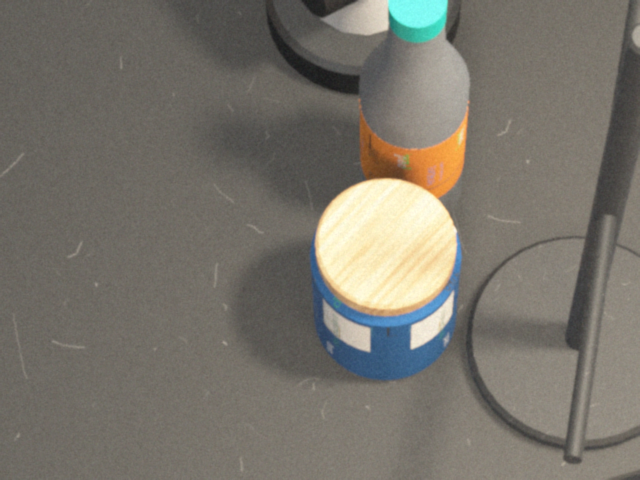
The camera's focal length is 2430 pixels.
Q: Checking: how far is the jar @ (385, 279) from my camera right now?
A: Approximately 4.3ft
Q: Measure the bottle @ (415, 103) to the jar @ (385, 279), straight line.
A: Approximately 0.3ft
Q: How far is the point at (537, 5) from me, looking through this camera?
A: Approximately 4.9ft
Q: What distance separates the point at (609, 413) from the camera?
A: Approximately 4.5ft
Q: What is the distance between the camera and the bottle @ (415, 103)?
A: Approximately 4.2ft
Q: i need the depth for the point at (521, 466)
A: Approximately 4.5ft
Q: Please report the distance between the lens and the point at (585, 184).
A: Approximately 4.7ft
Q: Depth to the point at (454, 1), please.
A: Approximately 4.8ft
